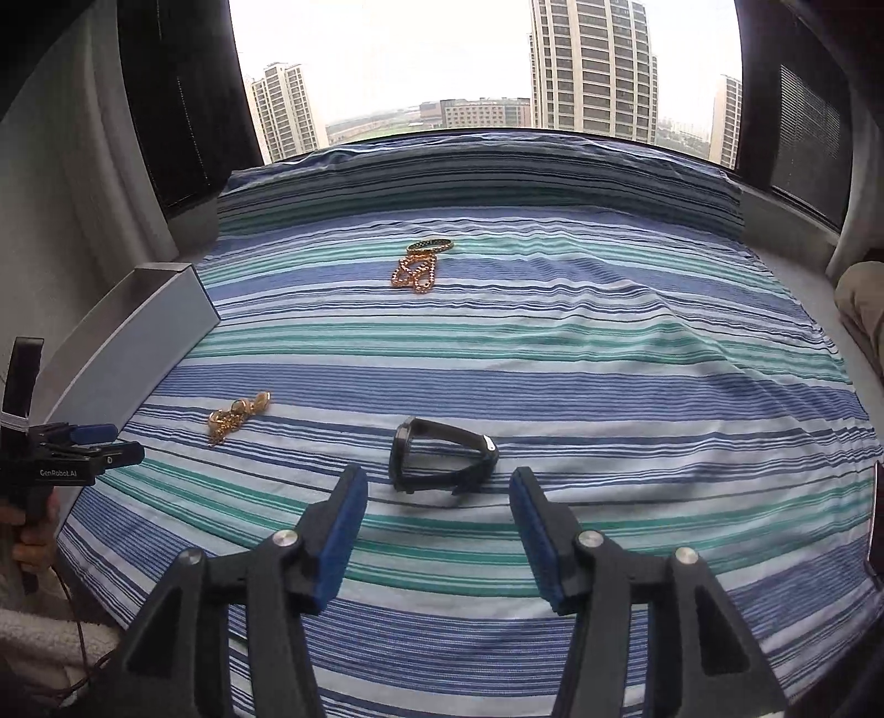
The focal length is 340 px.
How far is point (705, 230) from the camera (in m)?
0.48
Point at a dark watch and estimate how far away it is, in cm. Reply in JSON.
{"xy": [464, 479], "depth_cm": 21.5}
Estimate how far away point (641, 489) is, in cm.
20.0
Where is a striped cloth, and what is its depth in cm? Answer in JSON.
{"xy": [630, 357], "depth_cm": 28.1}
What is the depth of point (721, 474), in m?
0.19
